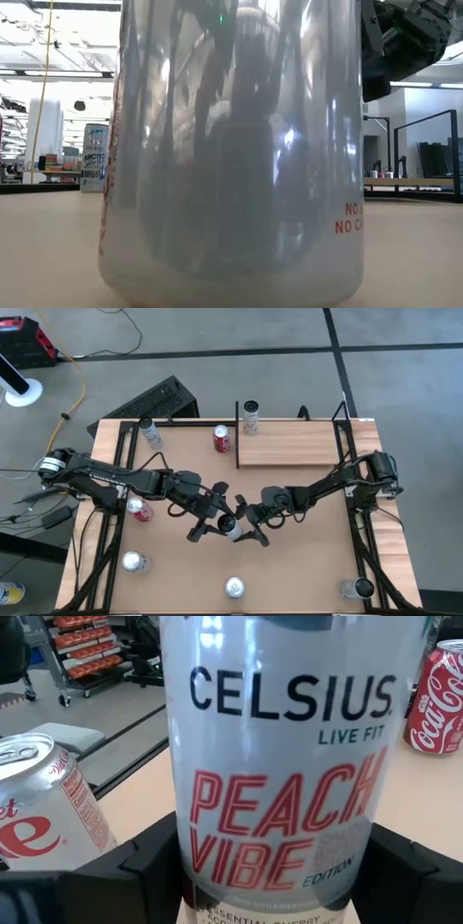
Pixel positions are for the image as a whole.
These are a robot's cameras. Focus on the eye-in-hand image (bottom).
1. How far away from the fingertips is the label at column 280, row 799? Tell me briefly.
Measured from the fingertips, the label at column 280, row 799 is 5.3 cm away.
